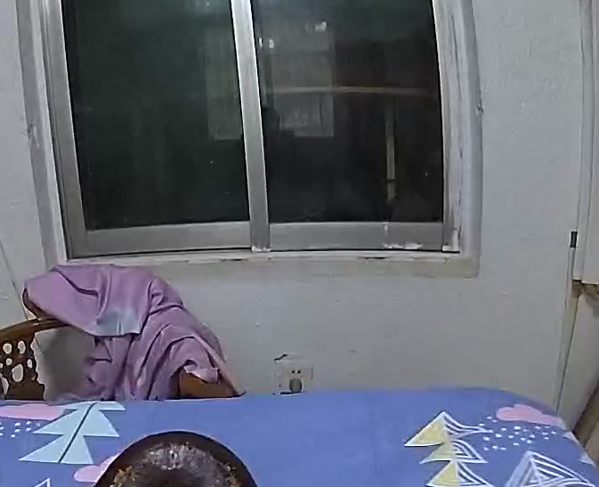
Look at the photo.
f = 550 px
Using depth, how far is pixel (28, 115) from pixel (119, 365)? Measure in metres. Number only.
Answer:
0.75
distance from camera to pixel (533, 258)? Measure in metres. Number only.
Answer:
1.42
I'd like the distance from the camera to pixel (294, 249). Measure in metres. Number only.
Answer:
1.53
Does pixel (119, 365) lie beyond 0.5 m of the camera? Yes or no?
Answer:
Yes.
Okay, pixel (12, 2) versus pixel (125, 105): which one's closer to the camera?
Answer:
pixel (12, 2)
